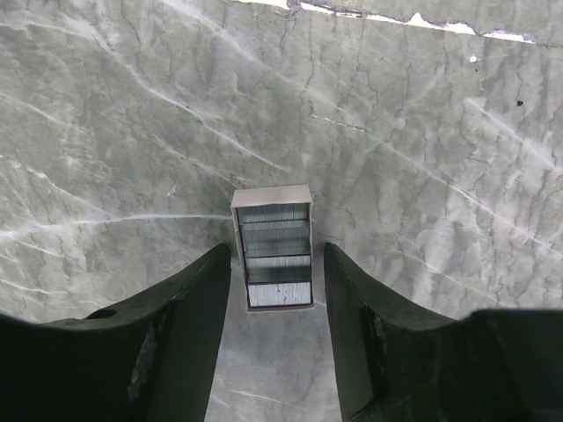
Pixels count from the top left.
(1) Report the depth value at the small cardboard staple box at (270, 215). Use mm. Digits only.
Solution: 129
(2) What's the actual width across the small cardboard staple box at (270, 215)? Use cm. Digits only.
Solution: 2.9
